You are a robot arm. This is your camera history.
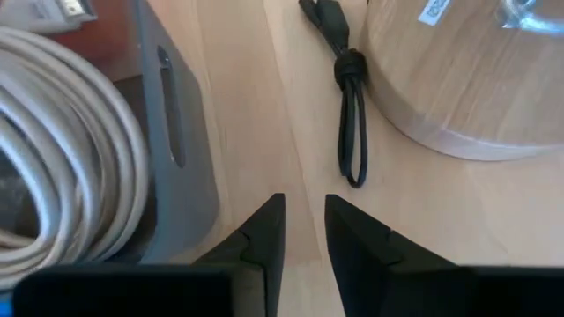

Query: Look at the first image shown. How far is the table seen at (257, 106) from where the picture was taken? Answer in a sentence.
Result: I'd say 0.187 metres.
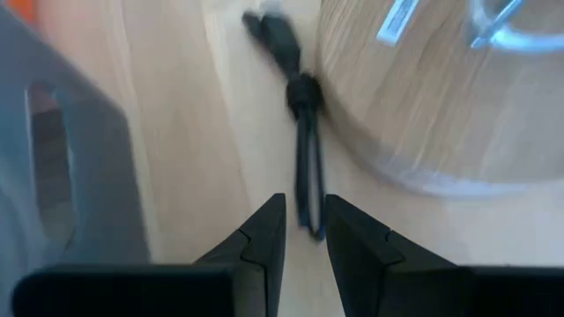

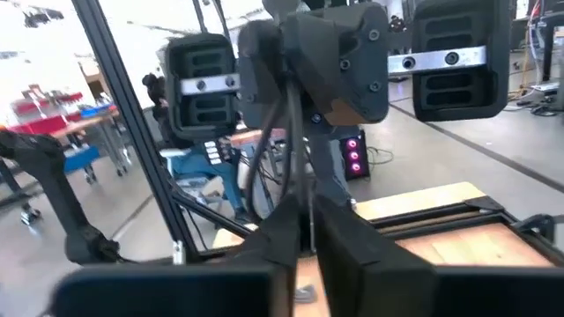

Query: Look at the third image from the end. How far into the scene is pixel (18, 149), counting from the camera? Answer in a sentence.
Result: It's 0.113 metres away.
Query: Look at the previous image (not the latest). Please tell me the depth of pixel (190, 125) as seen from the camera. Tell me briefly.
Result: About 0.158 metres.
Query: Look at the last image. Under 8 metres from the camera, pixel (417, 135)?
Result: yes
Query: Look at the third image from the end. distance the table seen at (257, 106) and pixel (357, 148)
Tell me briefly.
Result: About 0.069 metres.
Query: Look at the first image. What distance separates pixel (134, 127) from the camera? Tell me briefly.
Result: 0.141 metres.
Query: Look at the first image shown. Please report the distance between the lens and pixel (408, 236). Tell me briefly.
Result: 0.160 metres.
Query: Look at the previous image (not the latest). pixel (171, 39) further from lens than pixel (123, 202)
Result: yes
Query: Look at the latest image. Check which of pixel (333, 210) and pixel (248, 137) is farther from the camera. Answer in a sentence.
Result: Pixel (248, 137) sits farther back.
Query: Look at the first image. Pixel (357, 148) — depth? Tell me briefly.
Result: 0.173 metres.
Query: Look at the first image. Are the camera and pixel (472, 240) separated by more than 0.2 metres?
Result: no
